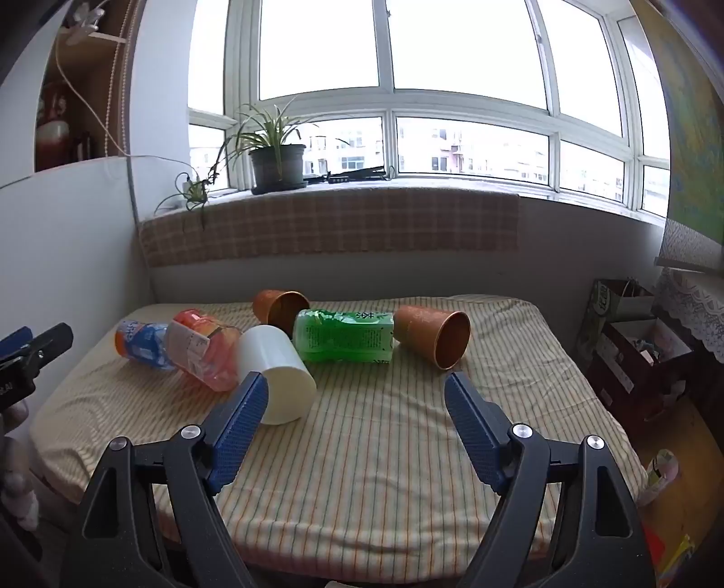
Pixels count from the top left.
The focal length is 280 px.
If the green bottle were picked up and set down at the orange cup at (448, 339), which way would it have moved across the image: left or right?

right

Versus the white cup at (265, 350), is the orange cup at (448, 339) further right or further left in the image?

right

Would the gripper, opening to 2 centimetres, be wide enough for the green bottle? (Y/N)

N

